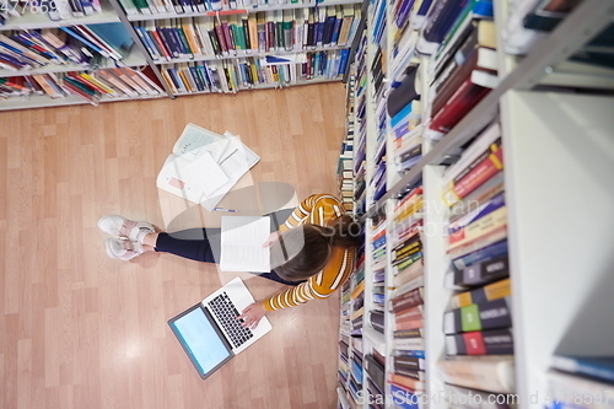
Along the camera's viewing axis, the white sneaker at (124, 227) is 7.1 feet out.
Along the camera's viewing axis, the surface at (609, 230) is 3.0 feet out.
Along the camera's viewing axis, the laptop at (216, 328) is 7.0 feet out.
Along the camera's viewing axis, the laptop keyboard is 7.0 feet out.
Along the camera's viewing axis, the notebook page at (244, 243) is 6.5 feet out.
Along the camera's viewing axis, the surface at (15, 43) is 5.9 feet out.
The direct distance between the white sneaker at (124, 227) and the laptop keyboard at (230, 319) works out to 2.3 feet.
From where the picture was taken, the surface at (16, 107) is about 7.6 feet away.
